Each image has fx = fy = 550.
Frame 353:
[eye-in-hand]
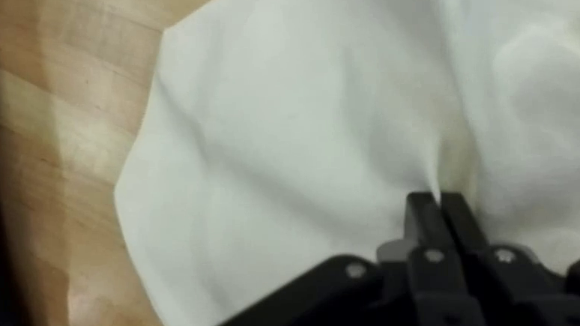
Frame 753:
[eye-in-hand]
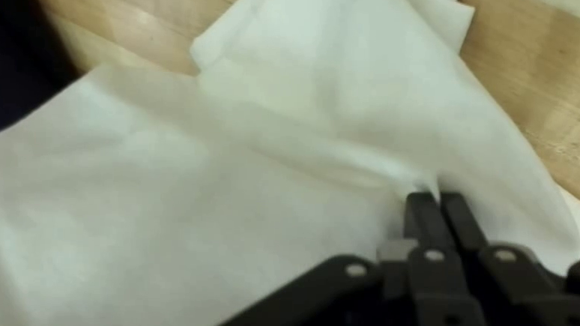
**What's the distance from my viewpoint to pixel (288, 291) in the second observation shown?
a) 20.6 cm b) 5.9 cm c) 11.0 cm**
c

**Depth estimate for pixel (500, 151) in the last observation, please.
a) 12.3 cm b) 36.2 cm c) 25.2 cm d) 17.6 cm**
d

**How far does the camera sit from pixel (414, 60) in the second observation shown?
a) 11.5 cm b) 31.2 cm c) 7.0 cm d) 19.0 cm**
d

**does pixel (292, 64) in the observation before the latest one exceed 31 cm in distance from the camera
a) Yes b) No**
b

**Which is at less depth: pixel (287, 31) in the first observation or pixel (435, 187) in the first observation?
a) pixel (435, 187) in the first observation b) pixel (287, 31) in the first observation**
a

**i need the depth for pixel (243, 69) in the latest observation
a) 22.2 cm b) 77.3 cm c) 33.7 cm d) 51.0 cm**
a

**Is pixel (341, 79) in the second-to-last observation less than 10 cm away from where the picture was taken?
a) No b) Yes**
a

